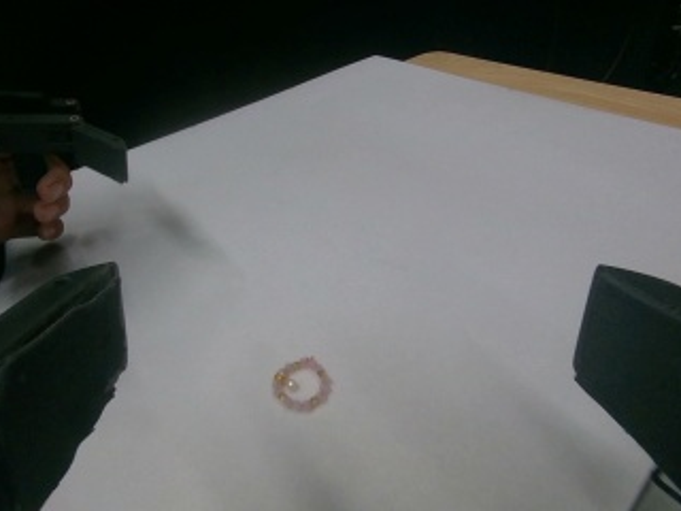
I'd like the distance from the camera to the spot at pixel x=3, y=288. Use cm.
29.4 cm.
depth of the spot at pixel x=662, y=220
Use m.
0.280 m.
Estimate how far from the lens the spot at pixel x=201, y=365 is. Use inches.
9.0 in.
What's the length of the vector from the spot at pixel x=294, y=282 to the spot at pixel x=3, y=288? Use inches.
8.0 in.
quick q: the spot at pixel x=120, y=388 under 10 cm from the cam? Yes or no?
No.
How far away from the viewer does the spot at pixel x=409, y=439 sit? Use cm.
19.1 cm.
